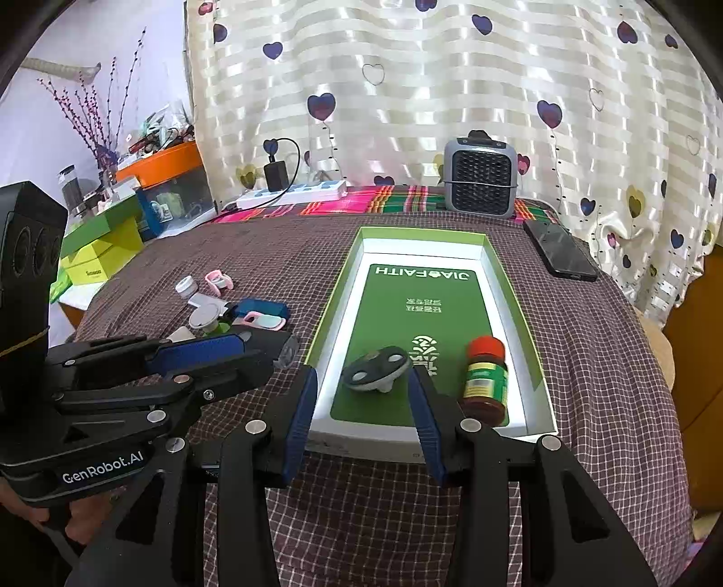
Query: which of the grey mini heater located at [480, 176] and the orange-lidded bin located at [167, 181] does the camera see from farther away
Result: orange-lidded bin
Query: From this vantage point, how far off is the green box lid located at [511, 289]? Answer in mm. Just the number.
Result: 204
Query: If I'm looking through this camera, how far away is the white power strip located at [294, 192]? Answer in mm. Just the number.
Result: 548
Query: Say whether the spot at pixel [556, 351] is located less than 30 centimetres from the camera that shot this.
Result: Yes.
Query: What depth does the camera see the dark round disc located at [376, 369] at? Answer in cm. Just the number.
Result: 17.1
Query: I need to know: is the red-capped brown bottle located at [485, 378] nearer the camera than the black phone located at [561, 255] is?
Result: Yes.
